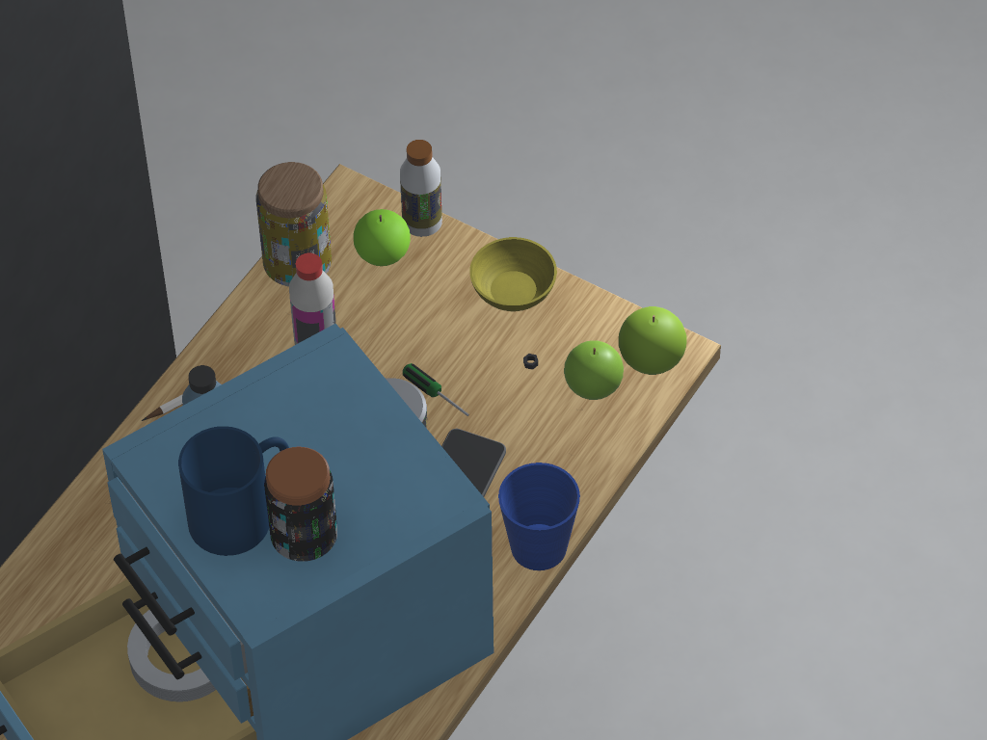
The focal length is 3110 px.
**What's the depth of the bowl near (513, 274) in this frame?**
Relative to the camera, the bowl near (513, 274) sits at a depth of 3.69 m.

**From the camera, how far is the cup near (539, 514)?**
In camera coordinates, the cup near (539, 514) has a depth of 3.47 m.

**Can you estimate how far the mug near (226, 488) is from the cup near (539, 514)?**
The mug near (226, 488) lies at a distance from the cup near (539, 514) of about 0.44 m.

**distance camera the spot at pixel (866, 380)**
The image puts the spot at pixel (866, 380) at a depth of 4.60 m.

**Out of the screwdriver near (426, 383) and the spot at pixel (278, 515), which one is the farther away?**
Of the screwdriver near (426, 383) and the spot at pixel (278, 515), the one with the larger depth is the screwdriver near (426, 383).

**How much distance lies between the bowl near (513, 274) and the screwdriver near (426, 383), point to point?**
The screwdriver near (426, 383) lies at a distance from the bowl near (513, 274) of about 0.20 m.

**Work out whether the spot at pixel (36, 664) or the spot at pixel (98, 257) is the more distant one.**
From the camera's viewpoint, the farther of the spot at pixel (36, 664) and the spot at pixel (98, 257) is the spot at pixel (98, 257).

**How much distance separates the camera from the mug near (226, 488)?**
The mug near (226, 488) sits 3.18 m from the camera.

